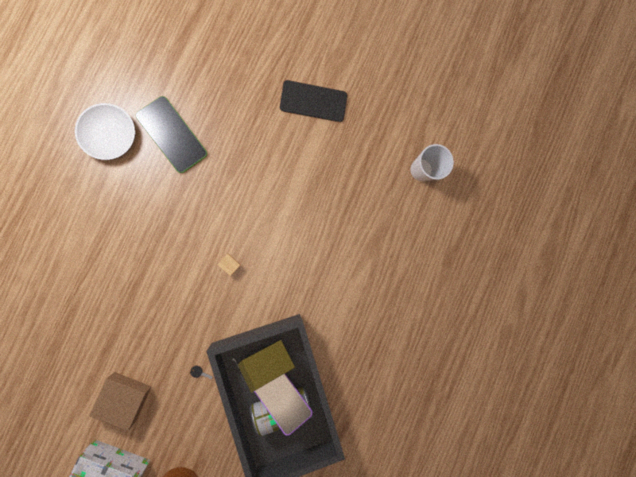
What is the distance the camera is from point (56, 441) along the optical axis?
839 millimetres

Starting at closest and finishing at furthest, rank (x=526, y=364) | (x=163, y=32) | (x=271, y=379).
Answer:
1. (x=271, y=379)
2. (x=163, y=32)
3. (x=526, y=364)

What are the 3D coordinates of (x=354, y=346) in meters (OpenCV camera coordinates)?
(0.082, 0.243, 0.917)

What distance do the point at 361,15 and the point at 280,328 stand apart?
28.80 inches

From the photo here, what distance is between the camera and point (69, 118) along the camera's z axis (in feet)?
2.82

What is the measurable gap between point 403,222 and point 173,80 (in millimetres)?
601

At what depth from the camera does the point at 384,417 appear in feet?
3.02

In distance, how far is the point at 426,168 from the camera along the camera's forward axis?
0.94 metres

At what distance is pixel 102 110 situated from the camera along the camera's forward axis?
0.85 metres

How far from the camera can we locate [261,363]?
0.79 meters

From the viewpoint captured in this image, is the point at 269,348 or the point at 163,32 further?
the point at 163,32

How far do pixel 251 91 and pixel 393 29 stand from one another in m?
0.36

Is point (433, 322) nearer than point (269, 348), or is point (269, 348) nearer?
point (269, 348)

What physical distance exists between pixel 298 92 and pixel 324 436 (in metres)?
0.77

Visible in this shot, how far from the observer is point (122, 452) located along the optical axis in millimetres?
843

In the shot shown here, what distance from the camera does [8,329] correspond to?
83.4 cm

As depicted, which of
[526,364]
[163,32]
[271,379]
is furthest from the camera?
[526,364]

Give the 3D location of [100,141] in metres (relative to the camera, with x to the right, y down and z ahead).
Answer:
(-0.462, -0.207, 0.863)

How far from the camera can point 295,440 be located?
2.927 ft

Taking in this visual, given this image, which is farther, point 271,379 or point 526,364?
point 526,364

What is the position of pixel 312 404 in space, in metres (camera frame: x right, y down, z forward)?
(-0.011, 0.367, 0.899)

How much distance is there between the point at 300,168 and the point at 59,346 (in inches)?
24.86

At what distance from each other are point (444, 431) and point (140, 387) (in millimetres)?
679
